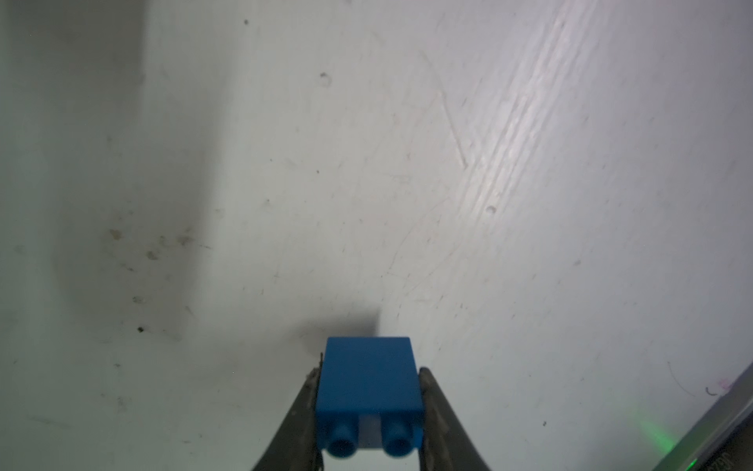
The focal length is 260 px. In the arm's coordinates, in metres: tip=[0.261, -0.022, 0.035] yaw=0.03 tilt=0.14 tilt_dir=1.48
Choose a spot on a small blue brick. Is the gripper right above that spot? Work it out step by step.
Small blue brick: pixel (368, 391)
Going straight down, the gripper lands at: (371, 381)
Error right in the image ≈ -0.001 m
Error up in the image ≈ 0.012 m (measured parallel to the ground, though from here the point appears below the landing spot)
Image right, in the arm's axes = (cos(yaw), sin(yaw)) = (cos(0.03), sin(0.03)) = (1.000, 0.030)
Image up, in the arm's axes = (-sin(yaw), cos(yaw)) = (-0.030, 1.000)
Move = error right × image right + error up × image up = -0.001 × (1.000, 0.030) + 0.012 × (-0.030, 1.000) = (-0.001, 0.012) m
Goal = tip + move = (0.261, -0.022) + (-0.001, 0.012) = (0.260, -0.010) m
Distance to move = √((-0.001)² + 0.012²) = 0.012 m
Lined up (within 0.02 m)? 0.012 < 0.02, so yes
